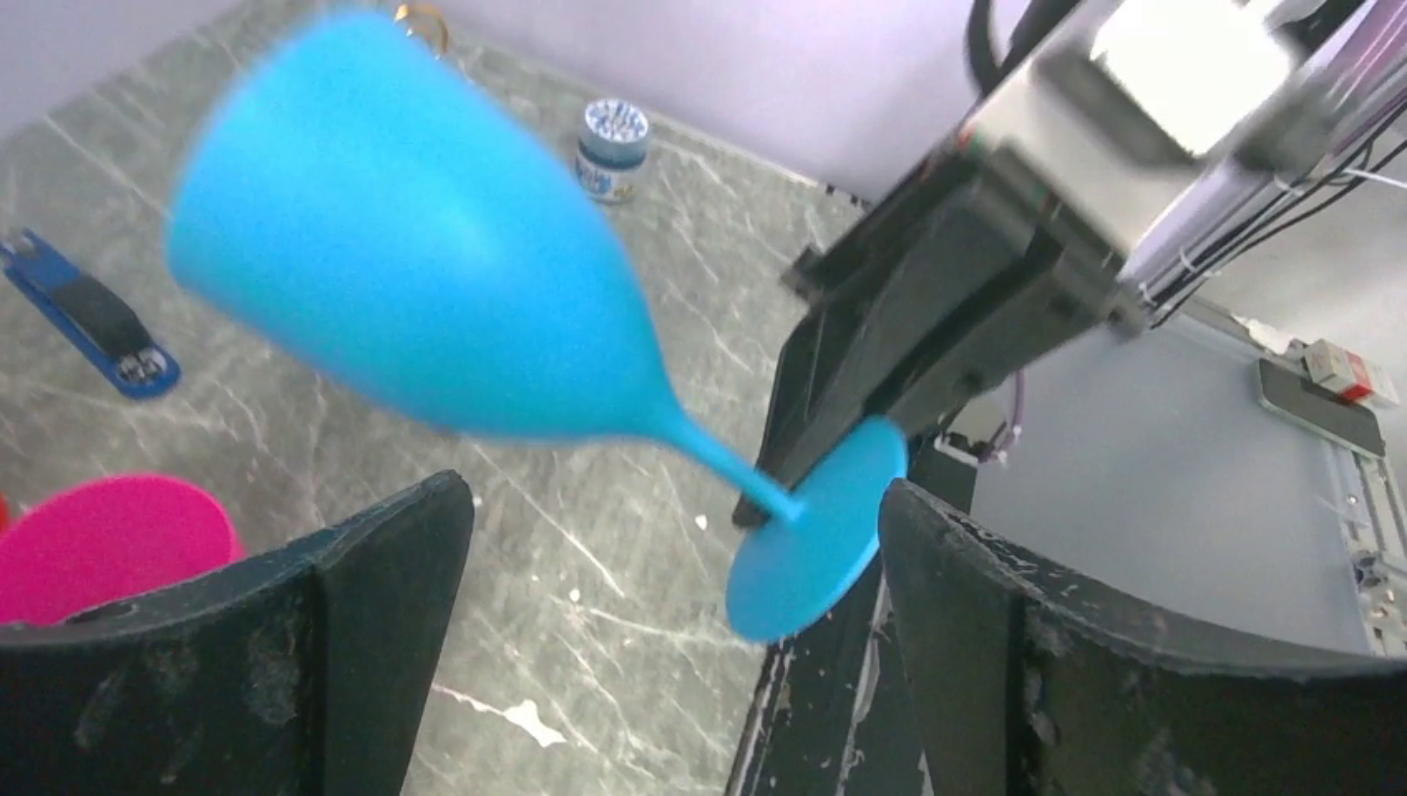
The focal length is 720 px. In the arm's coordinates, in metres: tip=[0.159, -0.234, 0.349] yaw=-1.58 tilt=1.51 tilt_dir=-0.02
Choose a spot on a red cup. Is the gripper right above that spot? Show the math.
Red cup: pixel (130, 534)
Where the gripper would land: (559, 758)
Gap right in the image ≈ -0.205 m
Gap up in the image ≈ 0.059 m
Image right, in the arm's axes = (cos(yaw), sin(yaw)) = (cos(-1.58), sin(-1.58)) = (-0.009, -1.000)
Image up, in the arm's axes = (-sin(yaw), cos(yaw)) = (1.000, -0.009)
Move = gap right * image right + gap up * image up = -0.205 * (-0.009, -1.000) + 0.059 * (1.000, -0.009) = (0.061, 0.204) m
Target = tip + move = (0.159, -0.234) + (0.061, 0.204) = (0.220, -0.030) m
Length of the move = sqrt(0.061^2 + 0.204^2) = 0.213 m
Lined up (within 0.02 m)? 0.213 >= 0.02, so no
